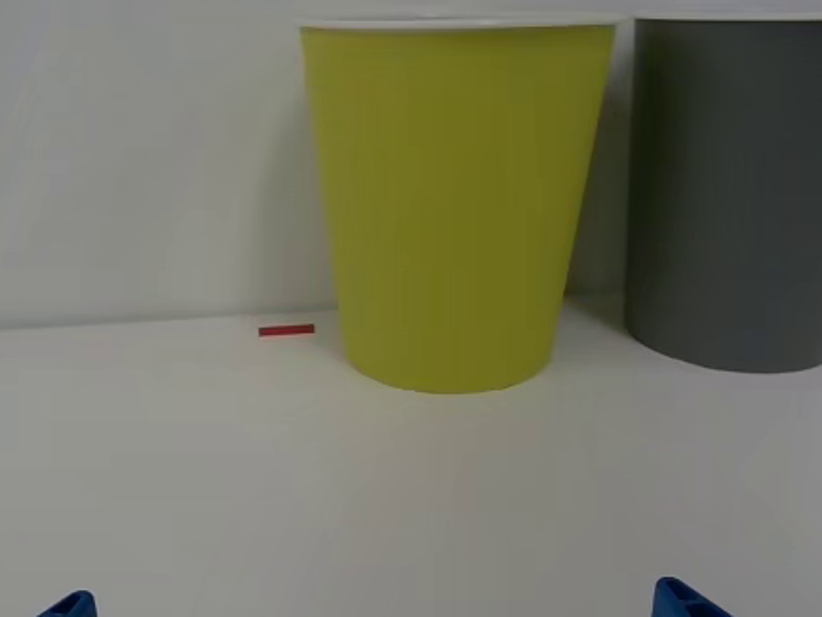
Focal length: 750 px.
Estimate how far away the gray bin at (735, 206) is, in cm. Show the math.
Real size ≈ 22.5 cm
Edge pixels: (733, 21), (733, 368)
Size in pixels = 368 - 21 = 347 px
Depth = focal length × real size / size in pixels = 750 × 22.5 / 347 = 48.6 cm
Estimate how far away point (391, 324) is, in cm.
49.2
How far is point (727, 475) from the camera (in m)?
0.42
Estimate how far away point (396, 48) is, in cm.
39.0
